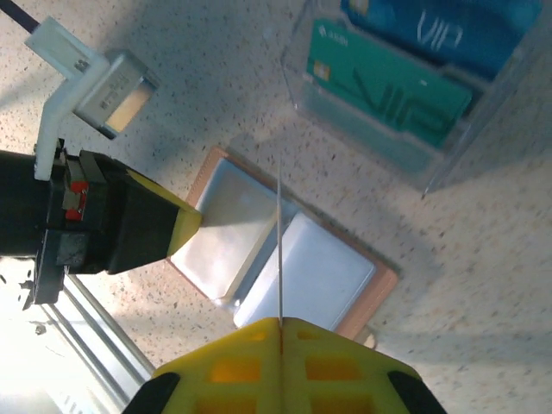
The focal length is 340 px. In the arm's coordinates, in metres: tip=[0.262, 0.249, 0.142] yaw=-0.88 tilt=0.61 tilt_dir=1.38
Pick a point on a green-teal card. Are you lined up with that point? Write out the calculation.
Green-teal card: pixel (392, 88)
Where the gripper would land if lowered vertically: (363, 266)
Offset right in the picture ≈ 0.020 m
Offset up in the picture ≈ 0.095 m
Picture right, in the arm's axes = (cos(yaw), sin(yaw)) = (cos(-0.88), sin(-0.88)) = (0.637, -0.771)
Picture up, in the arm's axes = (-sin(yaw), cos(yaw)) = (0.771, 0.637)
Move = offset right × picture right + offset up × picture up = 0.020 × (0.637, -0.771) + 0.095 × (0.771, 0.637) = (0.086, 0.045) m
Target = tip + move = (0.262, 0.249) + (0.086, 0.045) = (0.348, 0.294) m
Distance to move = √(0.086² + 0.045²) = 0.097 m
Lined up (within 0.02 m)? 0.097 ≥ 0.02, so no
